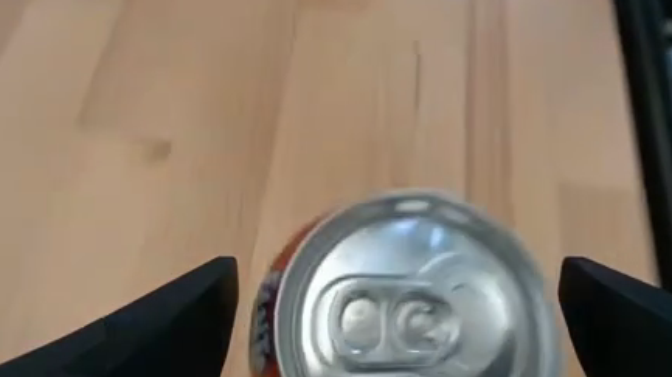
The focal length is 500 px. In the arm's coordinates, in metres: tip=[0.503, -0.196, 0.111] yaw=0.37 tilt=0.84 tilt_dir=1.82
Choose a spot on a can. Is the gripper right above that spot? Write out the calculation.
Can: at (404, 337)
Spot straight below the gripper: (395, 277)
Error right in the picture ≈ -0.001 m
Error up in the picture ≈ -0.014 m
Picture right, in the arm's axes = (cos(yaw), sin(yaw)) = (cos(0.37), sin(0.37)) = (0.932, 0.362)
Picture up, in the arm's axes = (-sin(yaw), cos(yaw)) = (-0.362, 0.932)
Move = error right * picture right + error up * picture up = -0.001 * (0.932, 0.362) + (-0.014) * (-0.362, 0.932) = (0.004, -0.013) m
Target = tip + move = (0.503, -0.196) + (0.004, -0.013) = (0.507, -0.209) m
Distance to move = sqrt(0.004^2 + (-0.013)^2) = 0.014 m
Lined up (within 0.02 m)? 0.014 < 0.02, so yes
